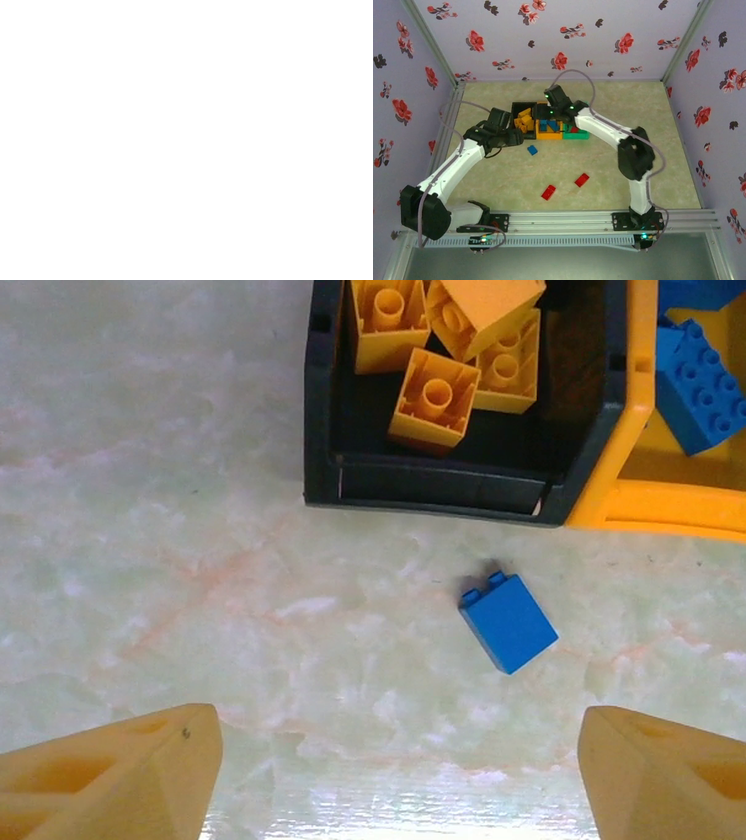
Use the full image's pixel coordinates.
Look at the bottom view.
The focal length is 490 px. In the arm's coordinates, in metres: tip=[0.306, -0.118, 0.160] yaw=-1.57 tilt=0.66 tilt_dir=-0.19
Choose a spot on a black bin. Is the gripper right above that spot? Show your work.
Black bin: pixel (431, 488)
Going straight down, the gripper lands at: (355, 646)
Offset right in the picture ≈ 0.028 m
Offset up in the picture ≈ 0.071 m
Picture right, in the arm's axes = (cos(yaw), sin(yaw)) = (cos(-1.57), sin(-1.57)) = (0.001, -1.000)
Picture up, in the arm's axes = (-sin(yaw), cos(yaw)) = (1.000, 0.001)
Move = offset right × picture right + offset up × picture up = 0.028 × (0.001, -1.000) + 0.071 × (1.000, 0.001) = (0.071, -0.028) m
New position = tip + move = (0.306, -0.118) + (0.071, -0.028) = (0.377, -0.146) m
Distance to move = √(0.071² + (-0.028)²) = 0.076 m
Lined up (within 0.02 m)? 0.076 ≥ 0.02, so no
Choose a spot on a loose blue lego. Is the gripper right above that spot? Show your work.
Loose blue lego: pixel (507, 623)
Going straight down, the gripper lands at: (355, 646)
Offset right in the picture ≈ 0.072 m
Offset up in the picture ≈ 0.012 m
Picture right, in the arm's axes = (cos(yaw), sin(yaw)) = (cos(-1.57), sin(-1.57)) = (0.001, -1.000)
Picture up, in the arm's axes = (-sin(yaw), cos(yaw)) = (1.000, 0.001)
Move = offset right × picture right + offset up × picture up = 0.072 × (0.001, -1.000) + 0.012 × (1.000, 0.001) = (0.012, -0.072) m
New position = tip + move = (0.306, -0.118) + (0.012, -0.072) = (0.318, -0.190) m
Distance to move = √(0.012² + (-0.072)²) = 0.073 m
Lined up (within 0.02 m)? 0.073 ≥ 0.02, so no
